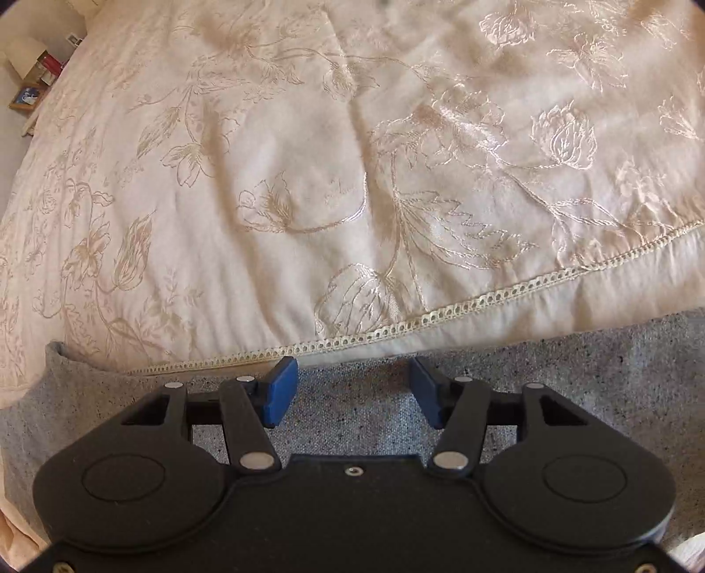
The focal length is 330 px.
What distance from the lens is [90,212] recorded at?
0.245m

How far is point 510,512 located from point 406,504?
19 mm

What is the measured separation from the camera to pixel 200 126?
0.218 meters

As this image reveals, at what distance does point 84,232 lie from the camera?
24.1 centimetres

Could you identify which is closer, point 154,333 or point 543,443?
point 543,443

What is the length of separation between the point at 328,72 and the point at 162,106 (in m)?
0.182

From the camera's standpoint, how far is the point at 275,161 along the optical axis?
0.187 m

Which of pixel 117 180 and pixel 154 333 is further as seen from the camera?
pixel 117 180

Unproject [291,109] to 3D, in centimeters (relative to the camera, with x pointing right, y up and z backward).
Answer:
(-4.4, 12.1, -19.3)

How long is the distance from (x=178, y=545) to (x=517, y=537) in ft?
0.183

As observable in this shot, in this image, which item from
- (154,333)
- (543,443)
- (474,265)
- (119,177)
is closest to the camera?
(543,443)

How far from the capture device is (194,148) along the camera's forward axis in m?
0.214

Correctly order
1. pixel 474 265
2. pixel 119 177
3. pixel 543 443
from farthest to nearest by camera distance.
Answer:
pixel 119 177 → pixel 474 265 → pixel 543 443

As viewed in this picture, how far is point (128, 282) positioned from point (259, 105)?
0.164 m

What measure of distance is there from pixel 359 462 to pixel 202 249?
177mm

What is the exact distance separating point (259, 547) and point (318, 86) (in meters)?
0.237

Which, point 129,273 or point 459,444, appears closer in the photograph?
point 459,444

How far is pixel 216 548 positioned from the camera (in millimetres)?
37

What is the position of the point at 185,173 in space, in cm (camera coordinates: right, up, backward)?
(-12.9, 8.7, -21.1)

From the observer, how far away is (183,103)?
0.764 feet

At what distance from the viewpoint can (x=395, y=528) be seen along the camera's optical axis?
4.4 centimetres

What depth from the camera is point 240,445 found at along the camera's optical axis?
6.5 centimetres

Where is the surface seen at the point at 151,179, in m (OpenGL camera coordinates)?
(-0.171, 0.092, -0.223)
